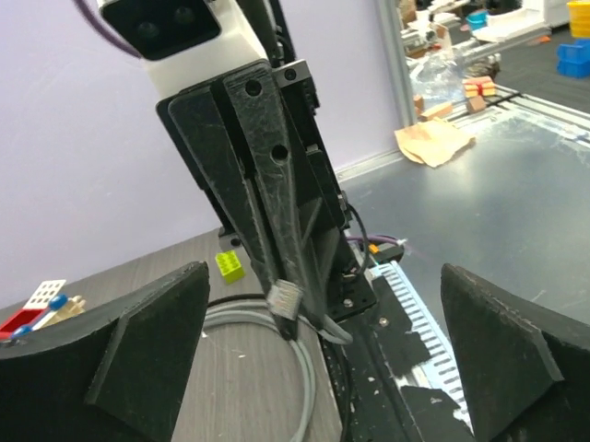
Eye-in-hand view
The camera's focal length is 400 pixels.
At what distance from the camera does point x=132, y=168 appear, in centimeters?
75.1 centimeters.
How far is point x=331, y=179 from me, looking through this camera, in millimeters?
I'd estimate 219 millimeters.
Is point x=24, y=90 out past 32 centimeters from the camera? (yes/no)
Yes.
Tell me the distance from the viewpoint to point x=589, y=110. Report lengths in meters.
I'd estimate 2.336 meters.
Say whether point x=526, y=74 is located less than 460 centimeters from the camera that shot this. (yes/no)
Yes.
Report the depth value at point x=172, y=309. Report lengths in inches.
About 4.7 inches from the camera.
